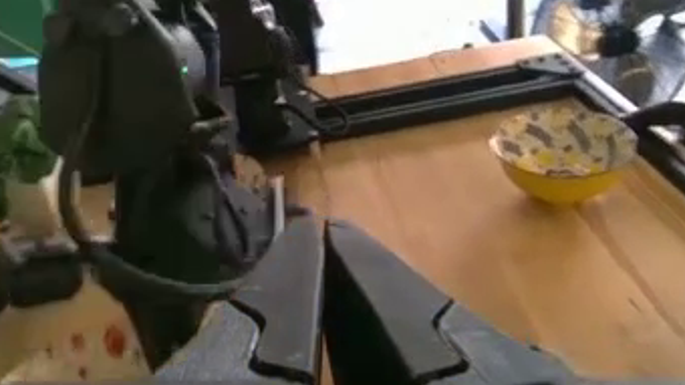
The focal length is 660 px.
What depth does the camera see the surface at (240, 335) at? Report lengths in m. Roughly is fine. 0.07 meters
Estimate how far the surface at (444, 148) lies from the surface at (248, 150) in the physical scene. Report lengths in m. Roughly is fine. 0.22 meters
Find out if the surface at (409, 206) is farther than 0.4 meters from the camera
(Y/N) Y
